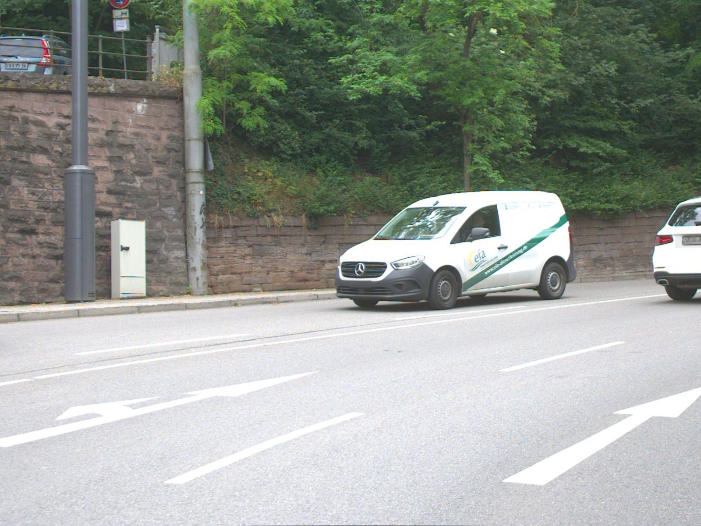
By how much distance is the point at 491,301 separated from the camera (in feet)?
80.9

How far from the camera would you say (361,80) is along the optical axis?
92.7ft

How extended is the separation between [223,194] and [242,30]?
3.51 metres

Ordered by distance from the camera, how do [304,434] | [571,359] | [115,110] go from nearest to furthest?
[304,434], [571,359], [115,110]

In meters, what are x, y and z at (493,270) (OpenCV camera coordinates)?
(2.22, 0.12, 23.37)

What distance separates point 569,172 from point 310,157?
704 centimetres

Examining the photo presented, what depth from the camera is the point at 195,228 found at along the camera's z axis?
1121 inches

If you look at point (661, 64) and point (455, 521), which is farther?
point (661, 64)

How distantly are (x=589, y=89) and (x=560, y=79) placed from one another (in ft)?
6.15

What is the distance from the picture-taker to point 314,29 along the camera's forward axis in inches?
1269

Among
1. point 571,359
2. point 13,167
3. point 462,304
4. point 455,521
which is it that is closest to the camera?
point 455,521

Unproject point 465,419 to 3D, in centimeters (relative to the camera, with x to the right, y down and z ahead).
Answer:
(86, 117, 1130)

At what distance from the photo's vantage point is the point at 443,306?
23.8 metres

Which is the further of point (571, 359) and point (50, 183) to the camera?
point (50, 183)

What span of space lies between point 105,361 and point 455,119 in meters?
21.0

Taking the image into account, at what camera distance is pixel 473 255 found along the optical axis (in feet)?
75.4

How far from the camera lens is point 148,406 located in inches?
472

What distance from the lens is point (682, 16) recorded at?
43.4m

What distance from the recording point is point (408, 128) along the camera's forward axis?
34.0 m

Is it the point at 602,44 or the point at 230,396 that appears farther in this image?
the point at 602,44

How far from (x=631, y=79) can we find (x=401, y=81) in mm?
10705

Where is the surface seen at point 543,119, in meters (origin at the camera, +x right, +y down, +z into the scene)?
(4.38, -3.25, 34.04)

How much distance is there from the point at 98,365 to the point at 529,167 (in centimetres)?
2184
